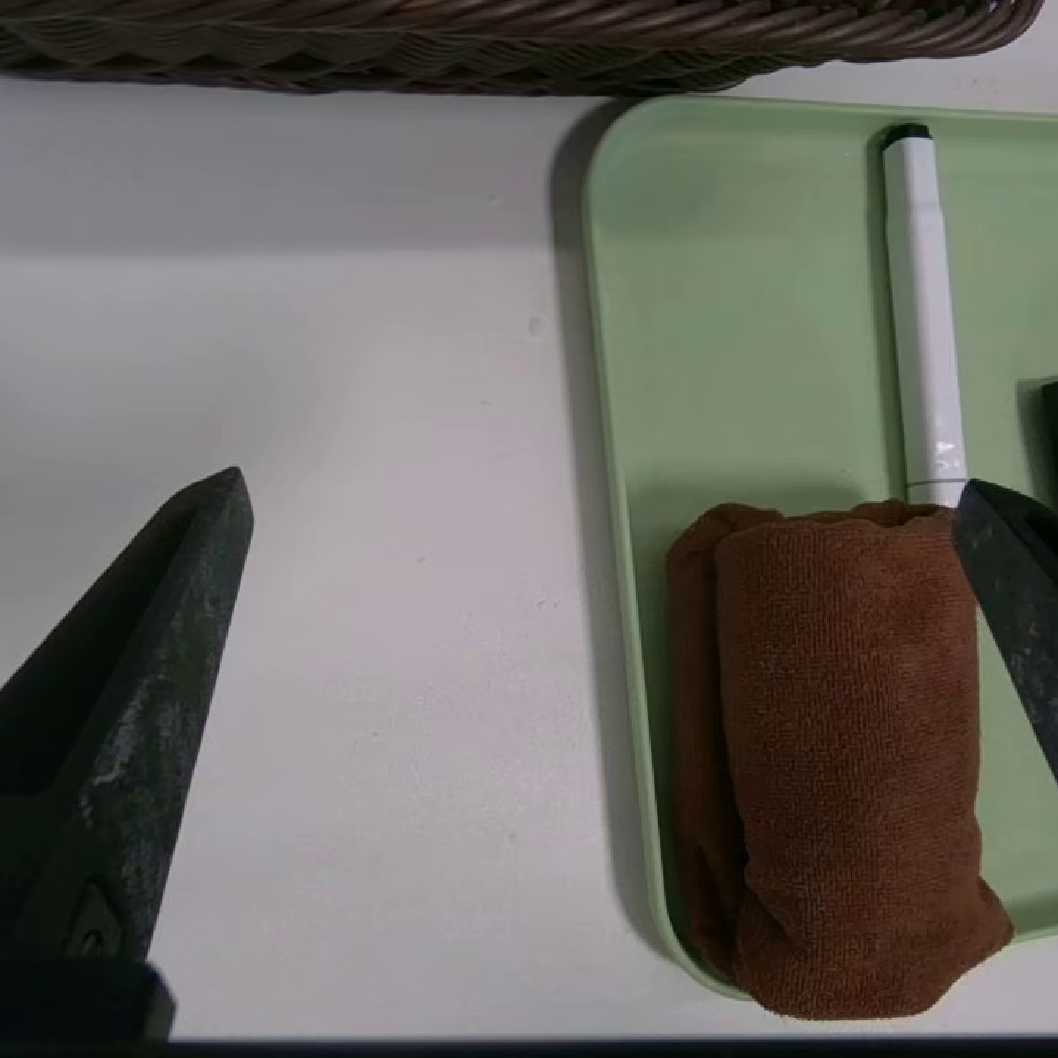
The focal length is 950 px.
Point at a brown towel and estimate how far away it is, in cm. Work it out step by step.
Position in the image: (844, 908)
Opposite edges: (673, 776), (977, 742)
Apparent span = √((977 - 673)² + (776 - 742)²) = 306 px
True span ≈ 7.9 cm
Depth = focal length × true span / apparent span = 950 × 7.9 / 306 = 24.5 cm
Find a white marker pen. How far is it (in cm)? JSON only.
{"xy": [916, 215], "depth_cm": 30.0}
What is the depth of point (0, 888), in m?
0.07
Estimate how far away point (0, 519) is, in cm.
24.1
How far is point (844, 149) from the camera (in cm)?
31.1
